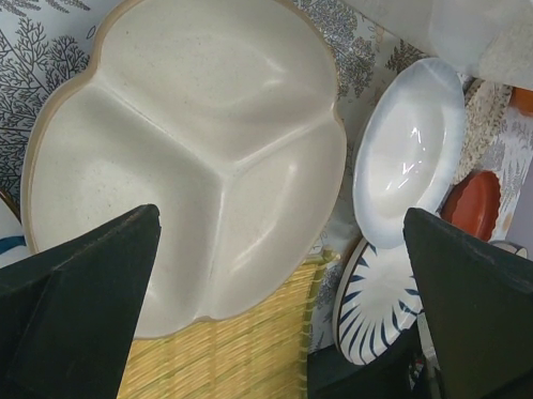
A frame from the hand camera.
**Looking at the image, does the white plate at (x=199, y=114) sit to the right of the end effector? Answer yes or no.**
no

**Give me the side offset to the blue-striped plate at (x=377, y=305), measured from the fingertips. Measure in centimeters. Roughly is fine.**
Estimate: 11 cm right.

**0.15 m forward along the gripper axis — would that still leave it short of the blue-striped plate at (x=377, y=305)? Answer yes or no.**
no

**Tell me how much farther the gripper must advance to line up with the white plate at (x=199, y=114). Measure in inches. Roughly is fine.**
3 in from the fingertips.

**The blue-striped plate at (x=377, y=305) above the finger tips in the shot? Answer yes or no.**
No.

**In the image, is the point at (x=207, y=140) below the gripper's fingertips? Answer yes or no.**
No.

